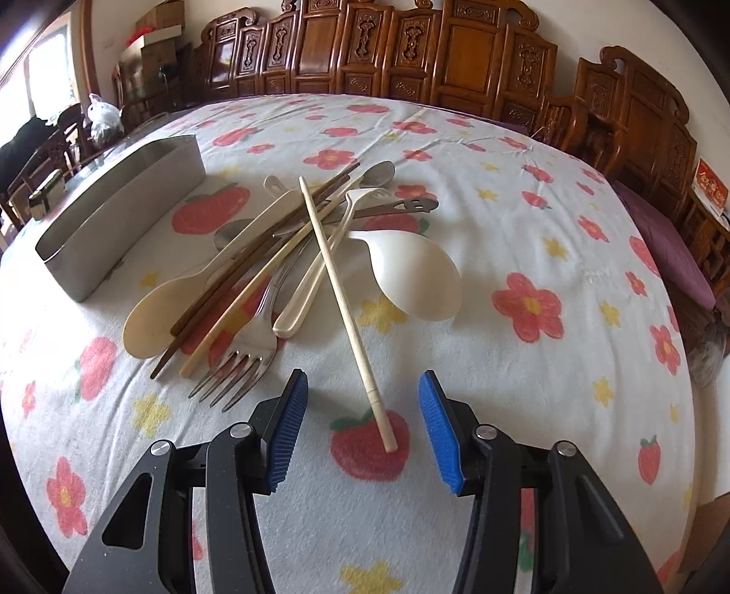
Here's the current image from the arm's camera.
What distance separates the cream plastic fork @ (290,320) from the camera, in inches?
about 5.8 inches
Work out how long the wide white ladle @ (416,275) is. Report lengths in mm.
about 59 millimetres
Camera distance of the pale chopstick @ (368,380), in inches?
about 4.9 inches
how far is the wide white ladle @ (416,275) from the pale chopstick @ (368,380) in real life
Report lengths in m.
about 0.059 metres
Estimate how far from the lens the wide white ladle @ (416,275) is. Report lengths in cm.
about 14.4 centimetres
